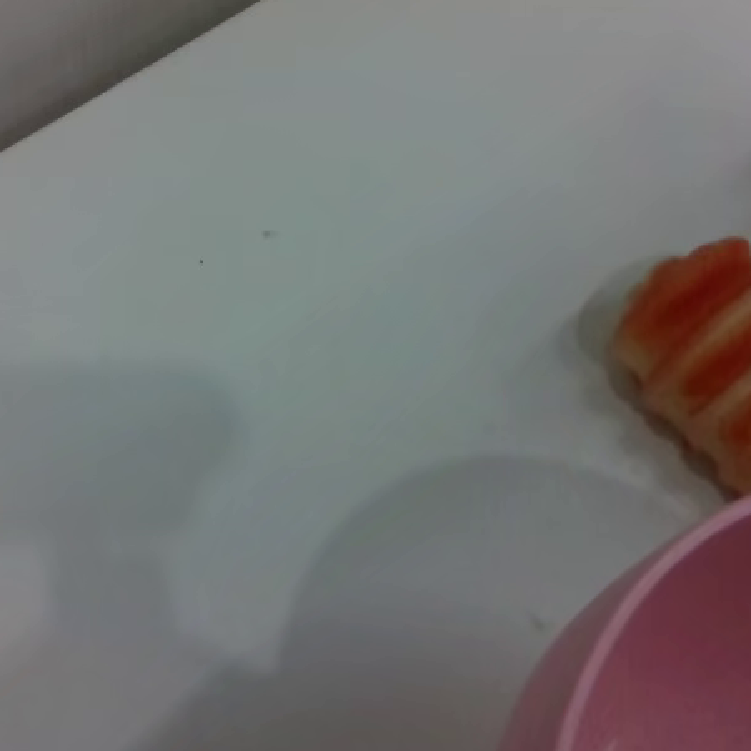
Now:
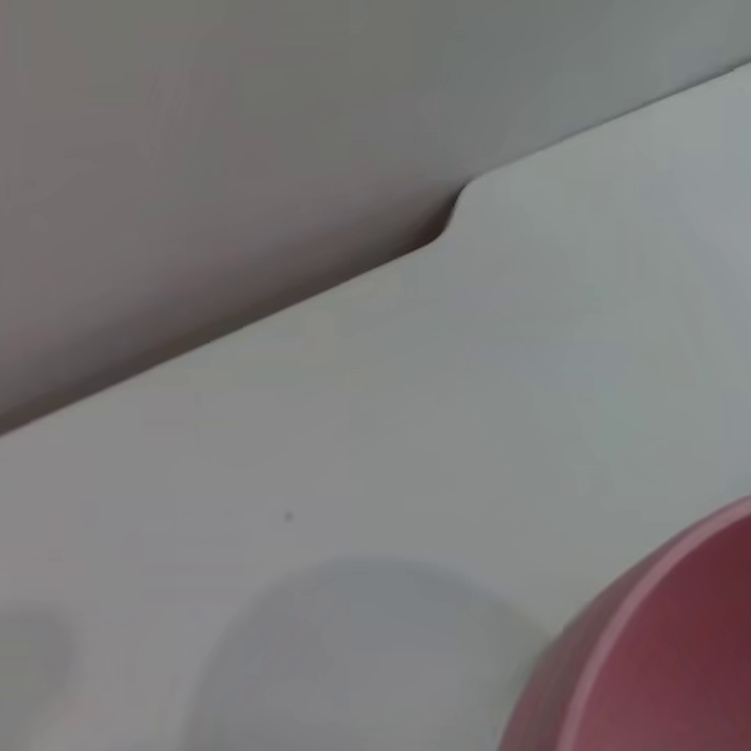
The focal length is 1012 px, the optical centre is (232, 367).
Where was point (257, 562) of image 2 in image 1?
[233, 285]
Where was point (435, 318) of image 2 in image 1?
out of view
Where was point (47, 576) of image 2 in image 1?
[13, 321]
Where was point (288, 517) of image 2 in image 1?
[266, 235]
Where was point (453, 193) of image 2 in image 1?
out of view
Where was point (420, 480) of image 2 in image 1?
[412, 179]
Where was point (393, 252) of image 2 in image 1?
out of view
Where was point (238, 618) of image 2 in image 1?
[215, 344]
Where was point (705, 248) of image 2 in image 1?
out of view
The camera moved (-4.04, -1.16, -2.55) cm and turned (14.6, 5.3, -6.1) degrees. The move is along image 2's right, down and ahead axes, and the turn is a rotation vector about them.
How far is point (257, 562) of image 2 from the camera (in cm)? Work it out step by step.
Same point in image 1: (233, 285)
Lens distortion: small
With the camera's turn undone = (233, 285) rotated by (-14.6, -5.3, 6.1) degrees = (133, 540)
Shift in x = 133 − 257 = -124 px
Pixels from centre = 133 − 232 = -99 px
Depth = (focal length × move right − pixels from centre × move ahead) ÷ shift = (1012 × (-4.04) − (-99) × (-2.55)) ÷ (-124) = (-4088.48 − 252.45) ÷ (-124) = -4340.93 ÷ (-124) = 35.0 cm
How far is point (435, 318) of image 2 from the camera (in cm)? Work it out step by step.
Same point in image 1: out of view, so can't triangulate
Depth ≈ 44.2 cm
